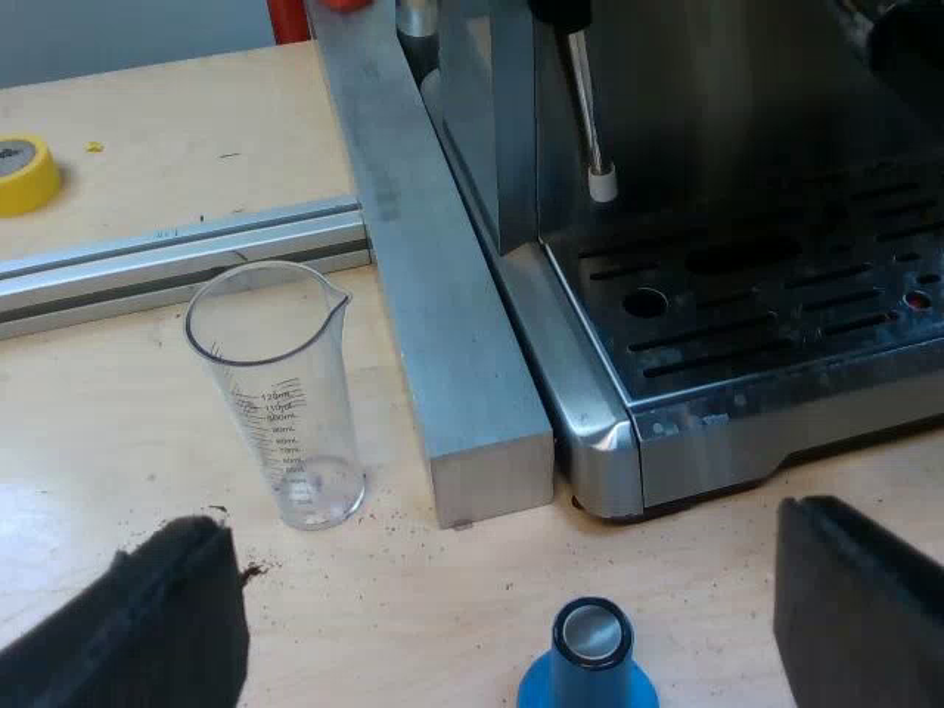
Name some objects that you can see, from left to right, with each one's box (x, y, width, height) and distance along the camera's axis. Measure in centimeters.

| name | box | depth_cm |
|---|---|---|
| yellow tape roll | [0, 134, 60, 83] | 54.0 |
| rectangular metal bar | [0, 202, 370, 136] | 46.5 |
| clear plastic measuring cup | [184, 261, 180, 269] | 34.2 |
| rectangular metal bar | [307, 0, 246, 527] | 35.9 |
| silver espresso machine | [397, 0, 547, 519] | 42.2 |
| blue suction cup | [518, 597, 141, 111] | 26.5 |

